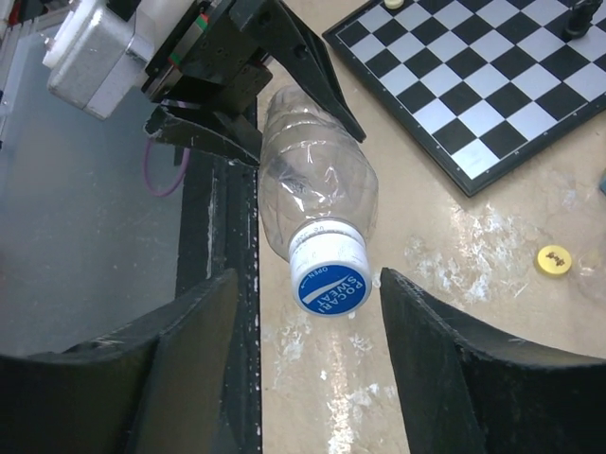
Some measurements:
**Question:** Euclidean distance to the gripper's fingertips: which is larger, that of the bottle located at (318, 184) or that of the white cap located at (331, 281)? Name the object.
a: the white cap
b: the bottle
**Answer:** b

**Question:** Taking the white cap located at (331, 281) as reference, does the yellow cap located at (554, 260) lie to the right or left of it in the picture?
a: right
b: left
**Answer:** a

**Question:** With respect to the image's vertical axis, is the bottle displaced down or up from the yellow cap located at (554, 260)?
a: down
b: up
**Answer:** b

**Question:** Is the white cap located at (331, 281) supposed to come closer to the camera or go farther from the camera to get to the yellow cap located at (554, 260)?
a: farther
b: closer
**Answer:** a

